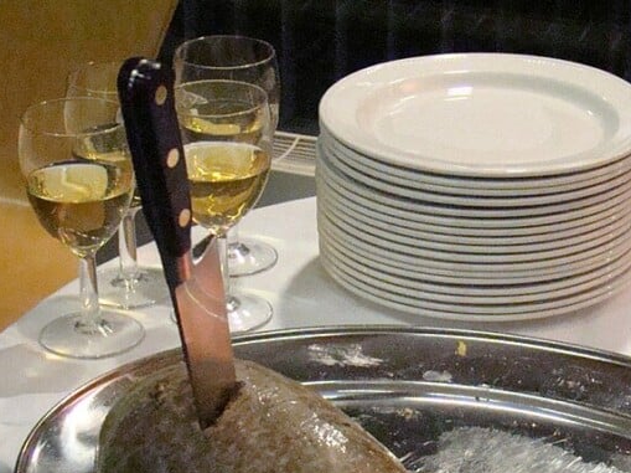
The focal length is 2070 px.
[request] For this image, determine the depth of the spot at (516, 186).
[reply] It's roughly 1.36 m from the lens.
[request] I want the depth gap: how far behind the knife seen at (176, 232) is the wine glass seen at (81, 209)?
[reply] That's about 0.24 m.
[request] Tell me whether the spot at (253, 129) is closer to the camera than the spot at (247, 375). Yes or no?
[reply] No.
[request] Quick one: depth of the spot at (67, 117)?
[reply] The depth is 1.34 m.
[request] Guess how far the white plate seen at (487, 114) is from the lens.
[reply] Roughly 1.51 m from the viewpoint.
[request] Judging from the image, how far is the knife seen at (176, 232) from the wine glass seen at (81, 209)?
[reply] I get 0.26 m.
